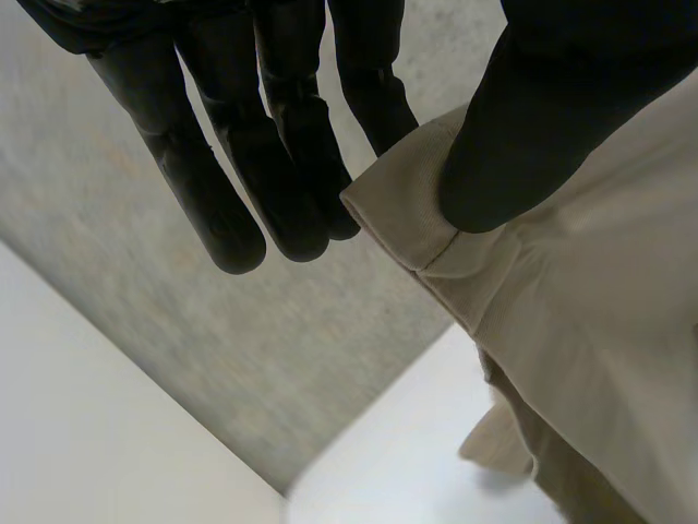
Question: Depth reading at the point at (111, 226) in cm? Round it.
Answer: 68 centimeters

Question: How far does the point at (429, 72) lie from the point of view of this shot in cm? Round it.
Answer: 73 centimeters

Question: How far off is the point at (343, 147) from whoever took this picture in cm? Round it.
Answer: 72 centimeters

Question: how far away is the point at (353, 373) from the camera in this shot
Answer in cm. Round it.
Answer: 75 centimeters

